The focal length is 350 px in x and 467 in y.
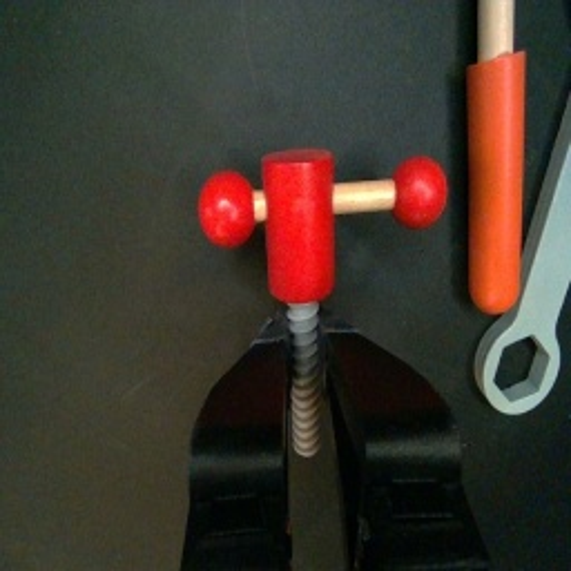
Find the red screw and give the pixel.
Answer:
(297, 213)

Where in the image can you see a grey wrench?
(529, 337)

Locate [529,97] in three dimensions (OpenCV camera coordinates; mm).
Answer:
(89, -52, 128)

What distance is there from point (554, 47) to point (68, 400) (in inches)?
8.28

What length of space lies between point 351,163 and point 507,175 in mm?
51

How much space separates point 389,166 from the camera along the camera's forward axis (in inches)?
5.05

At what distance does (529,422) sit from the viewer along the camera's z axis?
153 millimetres

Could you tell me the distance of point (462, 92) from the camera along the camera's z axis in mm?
125

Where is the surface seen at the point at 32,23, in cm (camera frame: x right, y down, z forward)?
(-8.4, -6.5, 11.5)

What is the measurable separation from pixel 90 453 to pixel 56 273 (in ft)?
0.192

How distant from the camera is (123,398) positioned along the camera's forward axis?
14.1 cm

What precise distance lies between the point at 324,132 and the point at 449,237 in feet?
0.187

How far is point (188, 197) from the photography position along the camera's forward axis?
0.417ft

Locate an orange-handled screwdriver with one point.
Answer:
(496, 181)

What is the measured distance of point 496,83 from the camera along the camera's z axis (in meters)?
0.110

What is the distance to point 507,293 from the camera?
0.407 feet

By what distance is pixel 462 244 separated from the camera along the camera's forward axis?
0.135 meters
